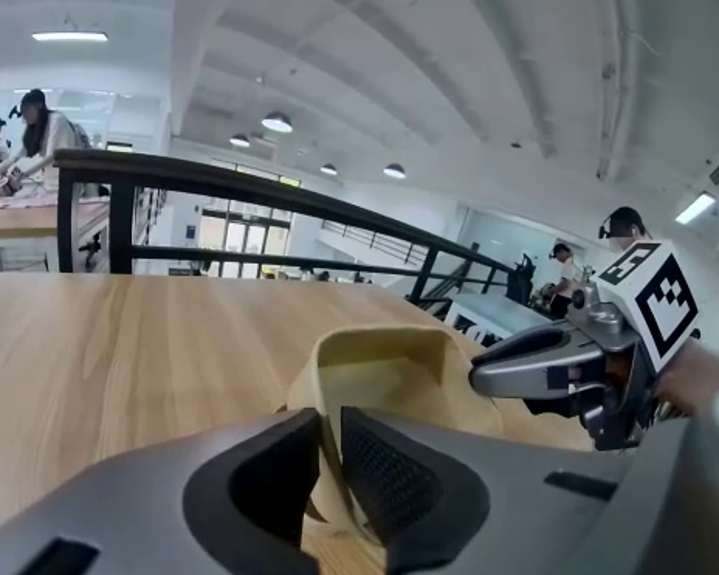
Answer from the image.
camera-to-point (x=143, y=253) distance (centimetres): 46
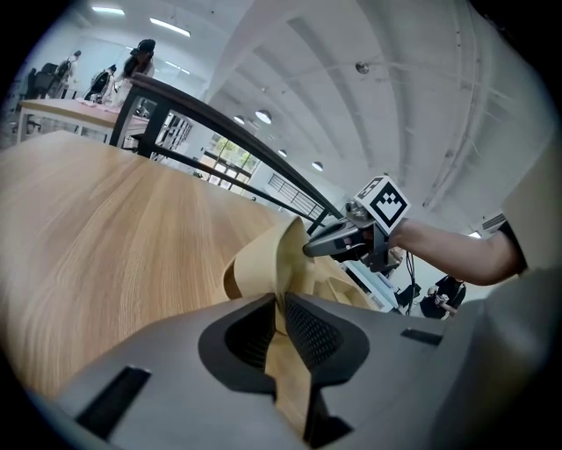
camera-to-point (x=369, y=173) distance (centimetres): 487
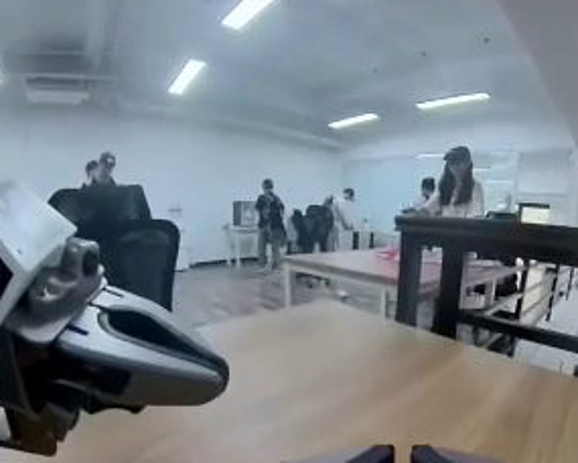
camera-to-point (x=396, y=68) distance (centimetres): 488
